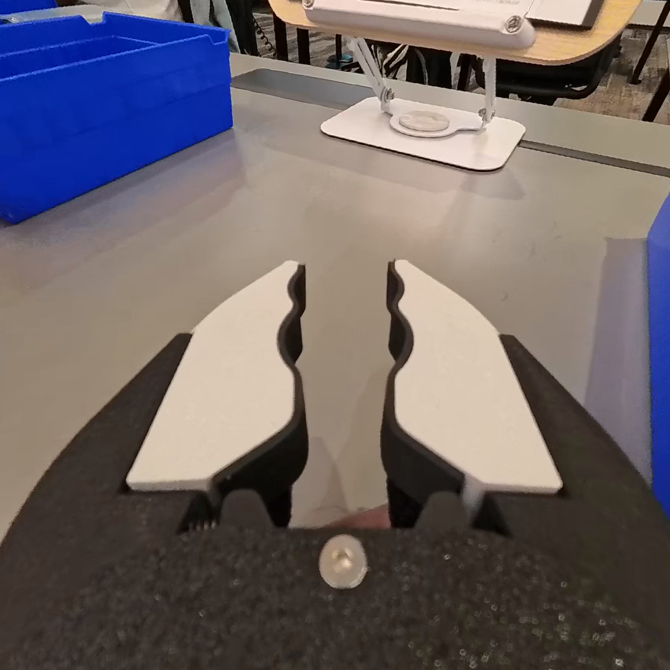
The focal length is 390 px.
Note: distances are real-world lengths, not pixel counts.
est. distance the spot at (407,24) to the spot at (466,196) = 0.157 m
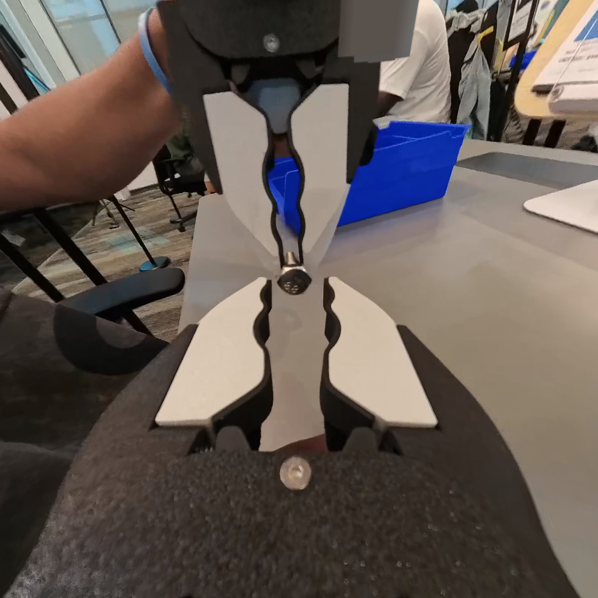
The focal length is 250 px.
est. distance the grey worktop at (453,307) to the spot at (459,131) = 0.309 m
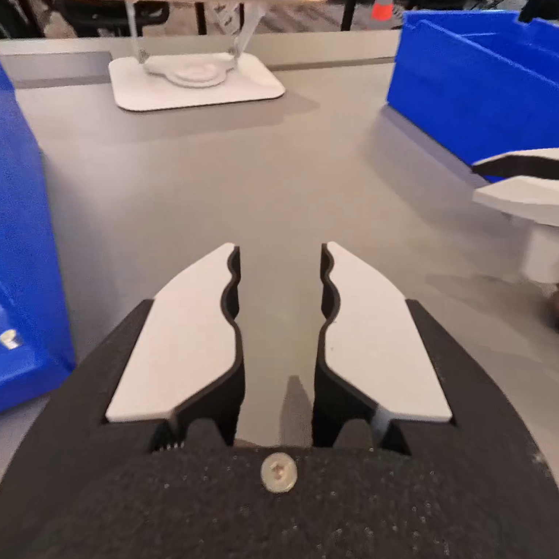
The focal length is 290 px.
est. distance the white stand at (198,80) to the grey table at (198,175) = 0.204 m
